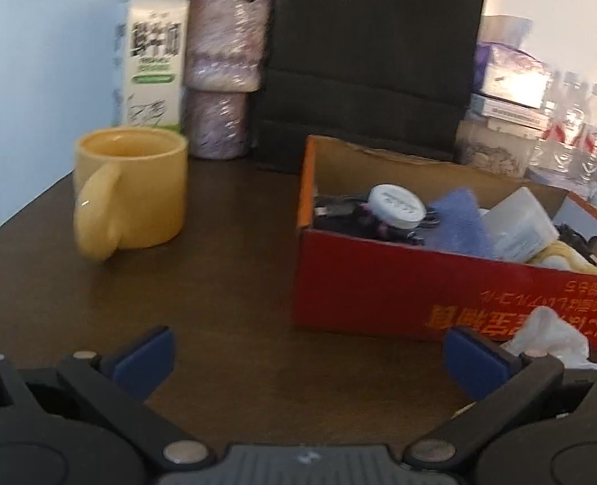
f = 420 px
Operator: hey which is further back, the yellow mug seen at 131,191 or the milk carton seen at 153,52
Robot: the milk carton
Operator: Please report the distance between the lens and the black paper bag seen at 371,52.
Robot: 47.8cm
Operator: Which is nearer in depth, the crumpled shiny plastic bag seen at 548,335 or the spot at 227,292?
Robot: the crumpled shiny plastic bag seen at 548,335
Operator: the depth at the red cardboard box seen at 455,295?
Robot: 24.8cm
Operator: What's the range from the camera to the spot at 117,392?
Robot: 7.6cm
